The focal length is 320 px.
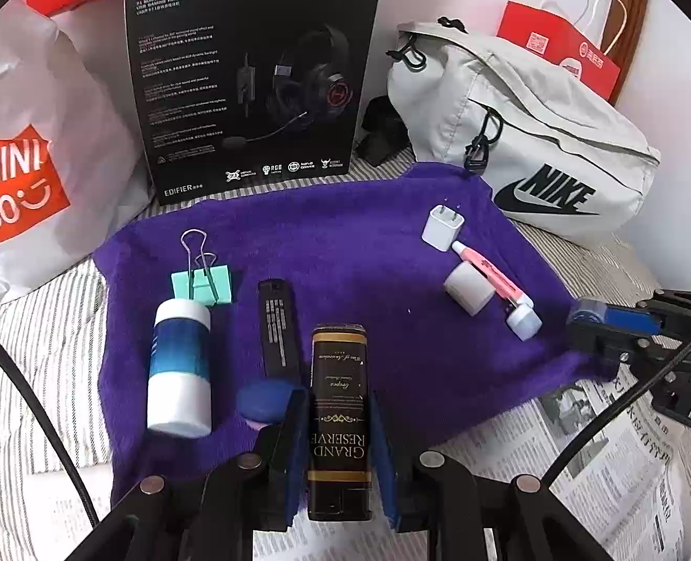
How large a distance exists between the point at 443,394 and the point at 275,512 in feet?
0.50

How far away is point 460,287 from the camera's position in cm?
22.2

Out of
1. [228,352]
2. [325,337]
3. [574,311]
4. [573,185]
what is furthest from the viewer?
[573,185]

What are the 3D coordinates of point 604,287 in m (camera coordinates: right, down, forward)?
(0.316, -0.004, 0.298)

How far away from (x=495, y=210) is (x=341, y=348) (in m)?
0.24

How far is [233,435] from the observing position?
154mm

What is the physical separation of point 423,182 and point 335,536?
29.1 cm

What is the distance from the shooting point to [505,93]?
0.25 m

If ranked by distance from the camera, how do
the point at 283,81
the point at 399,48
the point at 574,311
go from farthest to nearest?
the point at 399,48
the point at 283,81
the point at 574,311

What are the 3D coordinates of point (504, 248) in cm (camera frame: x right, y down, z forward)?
(14.9, -3.3, 27.4)

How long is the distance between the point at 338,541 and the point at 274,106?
1.083 feet

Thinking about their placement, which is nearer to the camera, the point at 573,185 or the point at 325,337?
the point at 325,337

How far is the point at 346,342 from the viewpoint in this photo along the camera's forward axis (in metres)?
0.13

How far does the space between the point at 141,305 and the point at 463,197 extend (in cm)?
29.6

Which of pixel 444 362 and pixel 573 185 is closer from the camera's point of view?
pixel 444 362

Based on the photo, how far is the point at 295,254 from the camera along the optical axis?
9.82 inches

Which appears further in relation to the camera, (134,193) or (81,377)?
(134,193)

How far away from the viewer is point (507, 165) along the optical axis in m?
0.28

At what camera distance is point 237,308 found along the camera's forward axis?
21.0 cm

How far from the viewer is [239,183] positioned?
0.30 metres

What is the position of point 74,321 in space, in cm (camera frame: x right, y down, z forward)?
(-21.8, 2.5, 18.8)

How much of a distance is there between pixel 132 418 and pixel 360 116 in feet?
1.36

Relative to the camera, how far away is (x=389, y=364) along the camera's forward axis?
19.6 cm
